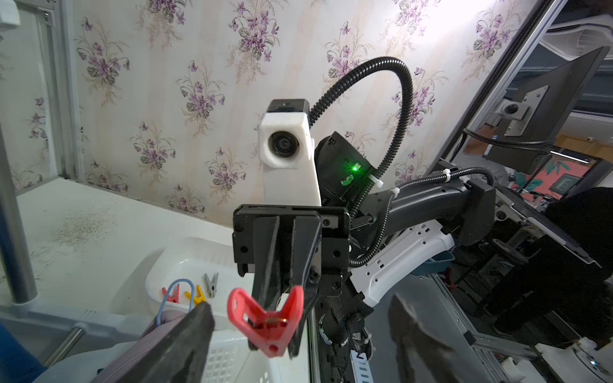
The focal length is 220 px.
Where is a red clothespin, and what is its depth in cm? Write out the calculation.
Position in the image: (271, 331)
Edge pixels: (232, 323), (299, 321)
Span in pixels = sqrt((299 - 232)**2 + (323 - 321)**2) = 67 px
True span ~ 2.9 cm
Distance = focal length * true span / span in pixels = 220 * 2.9 / 67 = 9.5 cm
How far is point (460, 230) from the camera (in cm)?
36.9
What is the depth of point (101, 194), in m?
0.577
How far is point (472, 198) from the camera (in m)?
0.344
